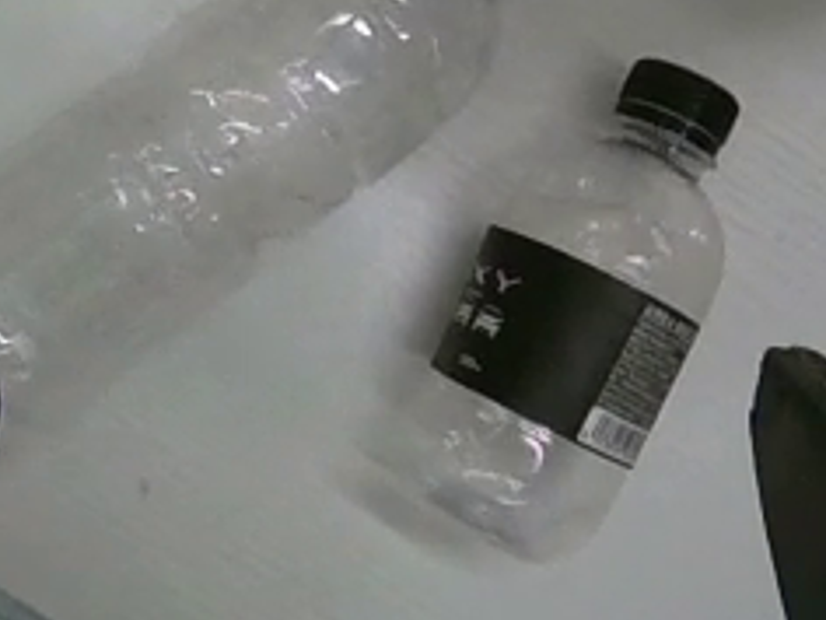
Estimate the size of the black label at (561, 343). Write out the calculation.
Real size ~ 5.6 cm
Edge pixels: (464, 295), (661, 394)
Size in pixels = sqrt((661 - 464)**2 + (394 - 295)**2) = 220 px
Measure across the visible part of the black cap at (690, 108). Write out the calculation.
Real size ~ 3.1 cm
Edge pixels: (626, 78), (730, 128)
Size in pixels = sqrt((730 - 626)**2 + (128 - 78)**2) = 115 px
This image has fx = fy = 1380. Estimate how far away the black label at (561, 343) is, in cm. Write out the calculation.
Depth = focal length * real size / size in pixels = 1380 * 5.6 / 220 = 35.1 cm
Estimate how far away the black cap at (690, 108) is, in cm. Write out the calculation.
Depth = focal length * real size / size in pixels = 1380 * 3.1 / 115 = 37.2 cm
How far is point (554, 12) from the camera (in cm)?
40.3
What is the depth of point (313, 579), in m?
0.40
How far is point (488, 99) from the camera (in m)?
0.40
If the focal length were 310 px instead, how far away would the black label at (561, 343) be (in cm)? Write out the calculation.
Depth = focal length * real size / size in pixels = 310 * 5.6 / 220 = 7.9 cm
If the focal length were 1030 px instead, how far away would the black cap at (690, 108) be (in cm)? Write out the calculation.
Depth = focal length * real size / size in pixels = 1030 * 3.1 / 115 = 27.8 cm
